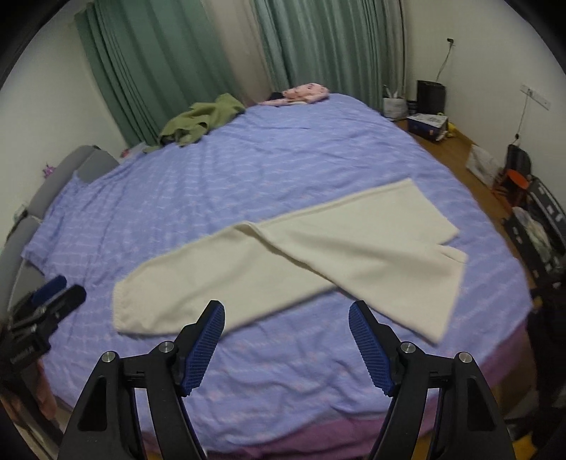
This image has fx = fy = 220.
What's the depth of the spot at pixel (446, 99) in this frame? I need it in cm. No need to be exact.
153 centimetres
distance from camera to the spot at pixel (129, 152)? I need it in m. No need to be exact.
1.73 metres
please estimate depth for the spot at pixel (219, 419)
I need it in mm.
300 millimetres
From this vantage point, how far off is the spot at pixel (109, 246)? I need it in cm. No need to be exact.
66 centimetres
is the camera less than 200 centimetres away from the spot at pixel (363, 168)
Yes
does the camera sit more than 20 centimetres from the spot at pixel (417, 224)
Yes
